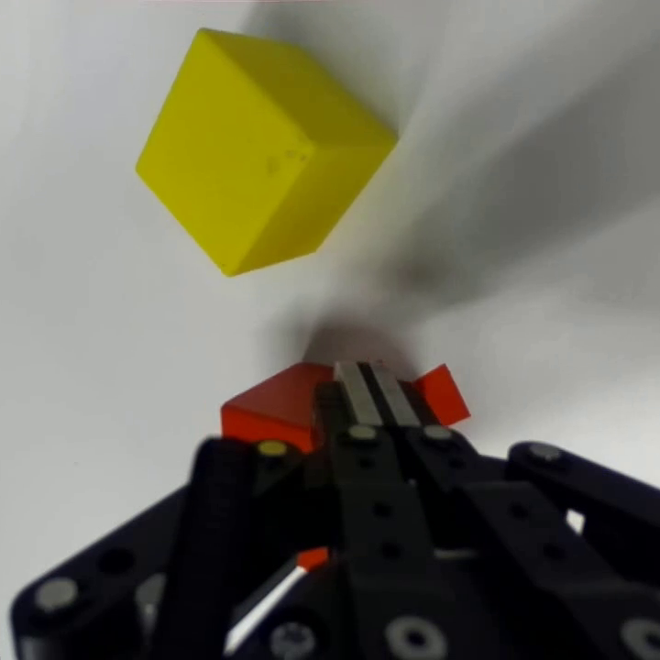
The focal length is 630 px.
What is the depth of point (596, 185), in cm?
16.5
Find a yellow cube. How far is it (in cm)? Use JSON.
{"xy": [269, 148], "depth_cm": 16.6}
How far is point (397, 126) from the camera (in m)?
0.194
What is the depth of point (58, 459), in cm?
37.3
